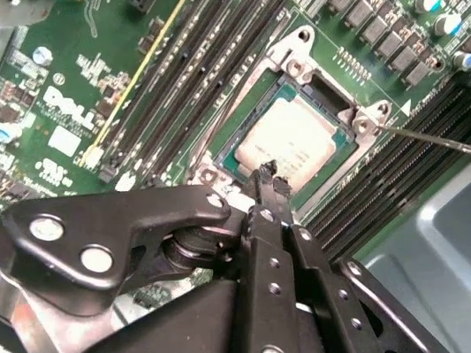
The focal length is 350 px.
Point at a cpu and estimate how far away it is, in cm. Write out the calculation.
Location: (292, 140)
Opposite edges: (257, 122), (318, 171)
Size in pixels = sqrt((318 - 257)**2 + (171 - 122)**2) = 78 px
True size ~ 4.3 cm
Distance from the camera = focal length * true size / size in pixels = 350 * 4.3 / 78 = 19.3 cm
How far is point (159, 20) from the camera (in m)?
0.159
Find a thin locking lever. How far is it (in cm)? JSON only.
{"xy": [449, 143], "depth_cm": 13.8}
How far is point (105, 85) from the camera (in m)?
0.172
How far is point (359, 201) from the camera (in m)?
0.204
